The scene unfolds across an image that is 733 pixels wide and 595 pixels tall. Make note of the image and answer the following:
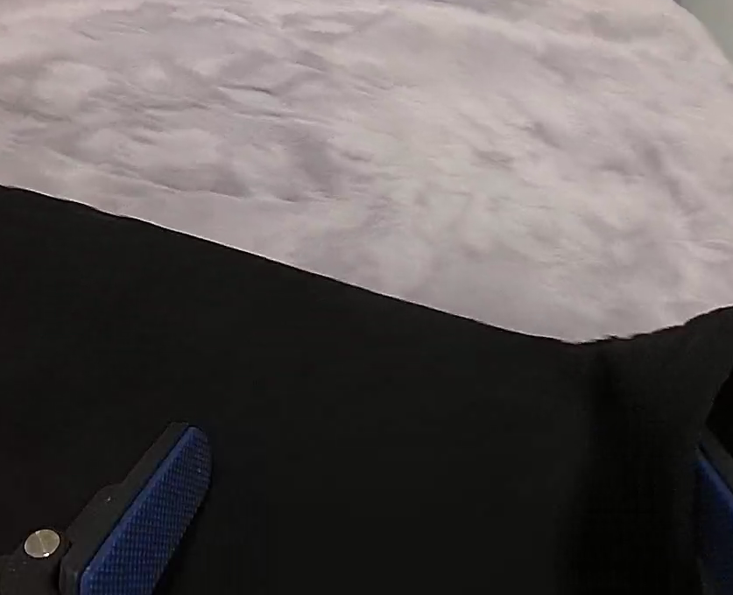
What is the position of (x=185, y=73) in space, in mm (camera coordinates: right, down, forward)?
(-77, -90, 199)

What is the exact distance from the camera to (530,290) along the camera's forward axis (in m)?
0.177

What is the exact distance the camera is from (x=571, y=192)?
0.214m

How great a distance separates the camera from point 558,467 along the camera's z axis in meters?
0.128

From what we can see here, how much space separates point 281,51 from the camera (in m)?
0.225

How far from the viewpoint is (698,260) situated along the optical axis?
213mm

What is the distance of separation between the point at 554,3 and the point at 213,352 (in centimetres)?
37.2

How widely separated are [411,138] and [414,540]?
0.154 m

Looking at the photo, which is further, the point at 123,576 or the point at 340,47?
the point at 340,47

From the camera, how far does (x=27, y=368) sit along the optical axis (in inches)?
4.55

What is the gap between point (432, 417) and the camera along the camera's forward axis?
0.132 meters

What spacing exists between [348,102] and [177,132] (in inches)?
2.90

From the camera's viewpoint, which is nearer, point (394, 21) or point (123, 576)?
point (123, 576)

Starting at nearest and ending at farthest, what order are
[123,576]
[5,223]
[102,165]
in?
[123,576] < [5,223] < [102,165]

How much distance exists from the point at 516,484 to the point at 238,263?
9.5 centimetres

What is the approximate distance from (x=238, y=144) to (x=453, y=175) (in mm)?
82

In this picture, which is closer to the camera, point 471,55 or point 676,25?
point 471,55

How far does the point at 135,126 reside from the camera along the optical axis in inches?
6.88

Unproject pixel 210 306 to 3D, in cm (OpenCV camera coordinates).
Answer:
(-4.1, 0.3, 13.9)

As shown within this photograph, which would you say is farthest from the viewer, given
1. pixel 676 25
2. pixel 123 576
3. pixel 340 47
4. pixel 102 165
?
pixel 676 25

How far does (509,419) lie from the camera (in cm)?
13.5

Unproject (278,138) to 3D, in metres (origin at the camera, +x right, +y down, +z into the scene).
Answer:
(-0.033, -0.058, 0.189)

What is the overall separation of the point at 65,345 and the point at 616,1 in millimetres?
500
